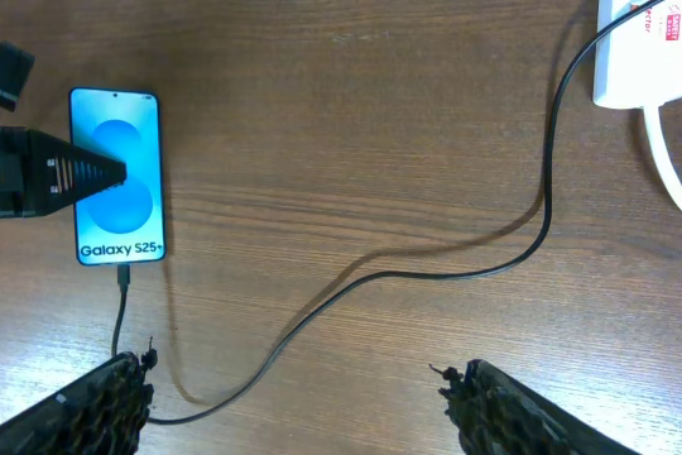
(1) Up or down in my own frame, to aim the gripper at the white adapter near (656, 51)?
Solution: up
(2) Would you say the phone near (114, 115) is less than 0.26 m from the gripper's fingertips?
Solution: nope
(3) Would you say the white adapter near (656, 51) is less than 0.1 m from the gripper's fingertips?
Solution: nope
